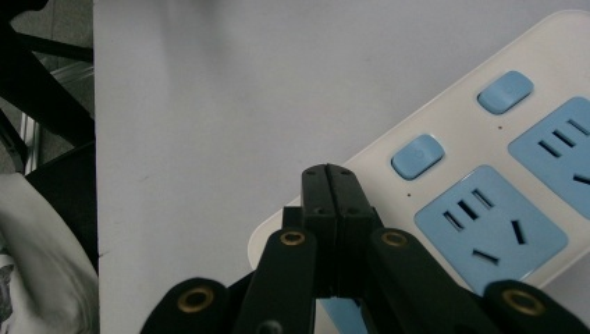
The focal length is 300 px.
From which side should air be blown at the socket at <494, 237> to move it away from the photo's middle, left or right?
left

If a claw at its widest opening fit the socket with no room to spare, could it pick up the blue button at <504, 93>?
yes

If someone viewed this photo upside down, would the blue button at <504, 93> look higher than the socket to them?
no

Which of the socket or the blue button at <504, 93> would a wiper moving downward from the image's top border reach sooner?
the blue button

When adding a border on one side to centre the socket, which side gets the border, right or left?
right

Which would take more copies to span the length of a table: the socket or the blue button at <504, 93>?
the blue button

